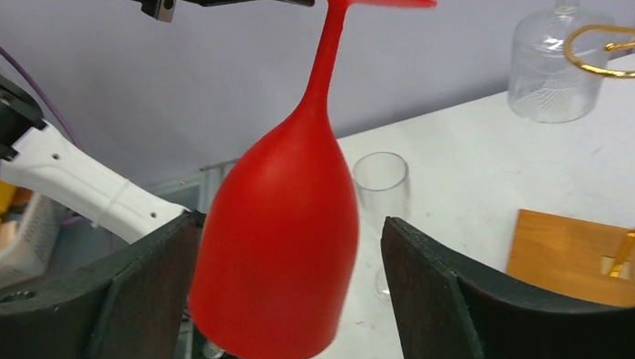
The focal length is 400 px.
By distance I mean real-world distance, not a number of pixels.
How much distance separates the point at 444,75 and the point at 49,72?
26.14 inches

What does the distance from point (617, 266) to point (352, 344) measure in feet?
1.023

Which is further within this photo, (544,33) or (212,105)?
(212,105)

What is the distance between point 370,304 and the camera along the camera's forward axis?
51.5cm

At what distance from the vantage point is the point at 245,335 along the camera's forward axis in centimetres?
17.8

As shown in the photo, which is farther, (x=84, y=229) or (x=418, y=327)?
(x=84, y=229)

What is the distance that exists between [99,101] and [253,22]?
0.296 metres

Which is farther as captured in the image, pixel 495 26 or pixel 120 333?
pixel 495 26

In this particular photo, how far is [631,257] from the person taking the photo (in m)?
0.464

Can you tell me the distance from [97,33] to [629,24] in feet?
2.904

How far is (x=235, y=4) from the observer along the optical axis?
0.574 m

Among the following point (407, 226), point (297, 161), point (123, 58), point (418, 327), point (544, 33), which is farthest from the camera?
point (123, 58)

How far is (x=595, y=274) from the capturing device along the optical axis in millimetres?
460

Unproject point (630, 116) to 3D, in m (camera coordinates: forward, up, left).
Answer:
(0.630, 0.098, -0.484)

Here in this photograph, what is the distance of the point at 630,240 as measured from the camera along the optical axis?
1.363 feet

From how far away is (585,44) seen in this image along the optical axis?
293 millimetres

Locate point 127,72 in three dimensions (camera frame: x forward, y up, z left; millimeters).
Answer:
(617, 173, 308)

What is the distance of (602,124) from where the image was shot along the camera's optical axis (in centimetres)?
63.3

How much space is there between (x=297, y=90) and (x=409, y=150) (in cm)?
22.1

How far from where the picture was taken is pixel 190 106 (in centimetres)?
67.9

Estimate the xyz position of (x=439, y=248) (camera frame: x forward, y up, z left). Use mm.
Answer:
(110, -19, -33)

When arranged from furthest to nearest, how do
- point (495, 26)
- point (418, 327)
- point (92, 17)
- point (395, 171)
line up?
point (495, 26)
point (92, 17)
point (395, 171)
point (418, 327)

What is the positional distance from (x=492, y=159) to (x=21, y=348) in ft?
2.187
